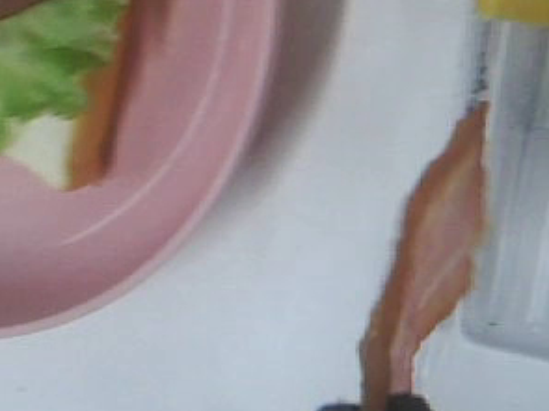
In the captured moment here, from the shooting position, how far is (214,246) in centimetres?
27.6

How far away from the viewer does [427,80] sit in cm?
24.9

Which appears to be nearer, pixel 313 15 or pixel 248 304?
pixel 313 15

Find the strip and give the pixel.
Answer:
[428, 263]

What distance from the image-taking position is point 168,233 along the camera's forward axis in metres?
0.247

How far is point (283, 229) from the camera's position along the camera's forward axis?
10.61 inches

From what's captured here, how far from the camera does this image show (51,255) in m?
0.280

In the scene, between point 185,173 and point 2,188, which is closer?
point 185,173

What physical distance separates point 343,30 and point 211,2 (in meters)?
0.036

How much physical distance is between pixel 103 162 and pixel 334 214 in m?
0.067

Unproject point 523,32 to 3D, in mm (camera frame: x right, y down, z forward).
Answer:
(65, -45, 239)

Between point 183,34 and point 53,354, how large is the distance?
0.364 feet

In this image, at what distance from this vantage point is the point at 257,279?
27.5 cm

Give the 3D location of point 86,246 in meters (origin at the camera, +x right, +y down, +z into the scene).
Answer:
(-0.054, 0.012, 0.276)

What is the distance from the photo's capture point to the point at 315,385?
27.7 centimetres

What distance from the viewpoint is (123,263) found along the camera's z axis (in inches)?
10.18

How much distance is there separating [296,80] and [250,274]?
0.059 m
